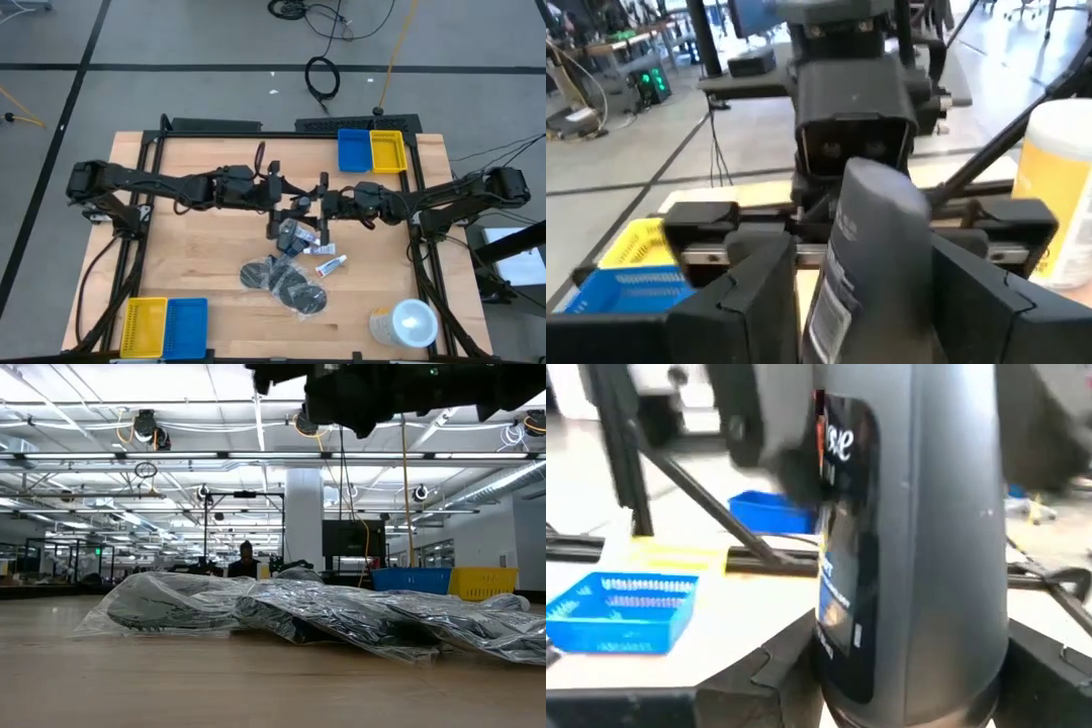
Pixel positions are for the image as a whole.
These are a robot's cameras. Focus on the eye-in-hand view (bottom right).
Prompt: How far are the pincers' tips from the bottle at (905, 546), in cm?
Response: 5.1 cm.

